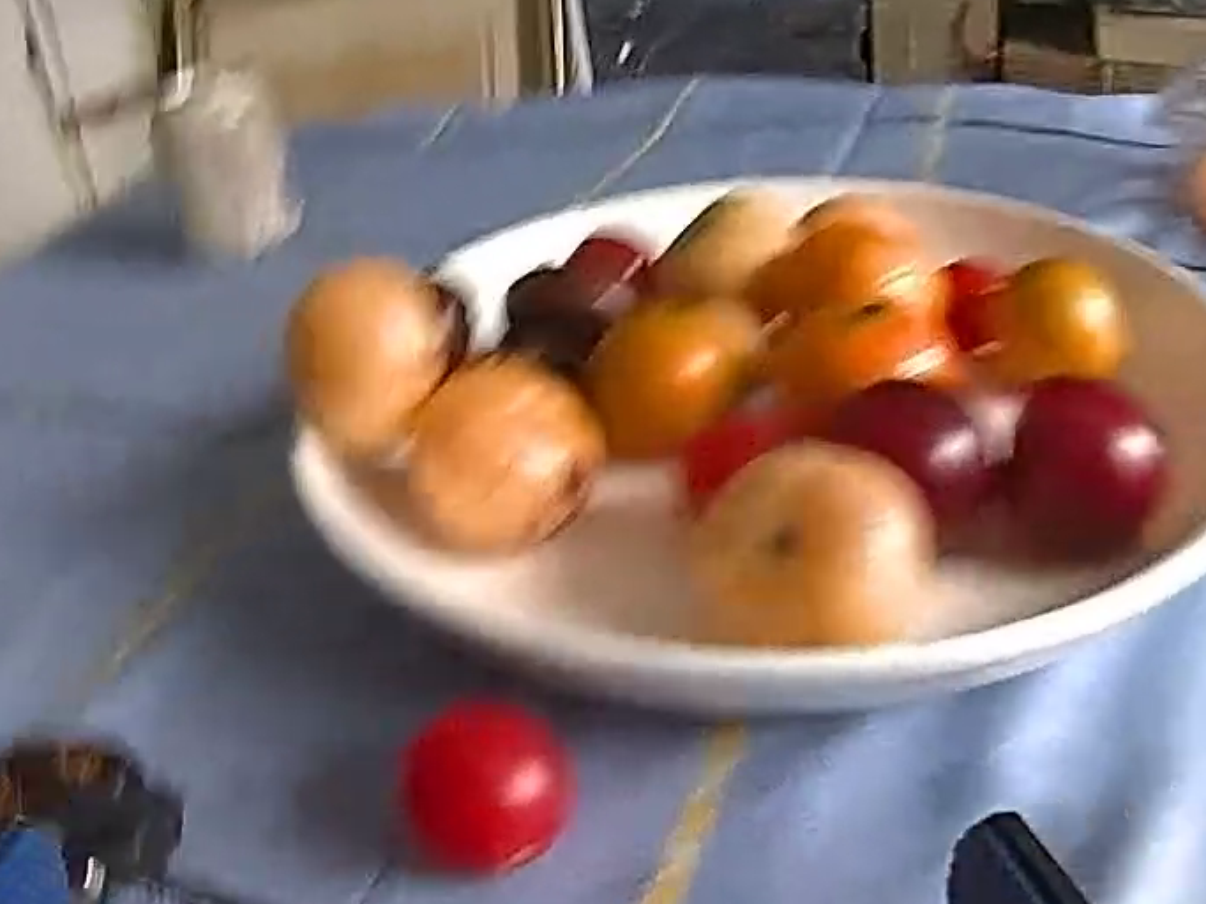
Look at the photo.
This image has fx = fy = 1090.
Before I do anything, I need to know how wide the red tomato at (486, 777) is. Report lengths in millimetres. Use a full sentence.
The true width of the red tomato at (486, 777) is 31 mm.
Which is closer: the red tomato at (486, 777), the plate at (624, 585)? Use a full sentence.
Of the red tomato at (486, 777) and the plate at (624, 585), the lower depth value goes to the red tomato.
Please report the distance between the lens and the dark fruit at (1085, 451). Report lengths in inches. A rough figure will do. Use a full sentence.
The dark fruit at (1085, 451) has a depth from the camera of 8 in.
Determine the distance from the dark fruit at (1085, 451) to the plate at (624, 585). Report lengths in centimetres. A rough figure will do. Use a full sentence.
Measured point to point, the dark fruit at (1085, 451) and the plate at (624, 585) are 11 cm apart.
